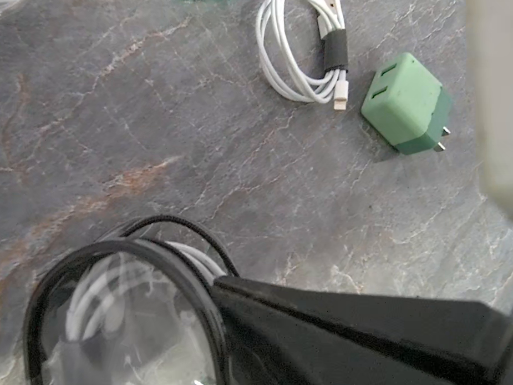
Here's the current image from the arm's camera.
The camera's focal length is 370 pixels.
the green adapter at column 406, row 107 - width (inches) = 2
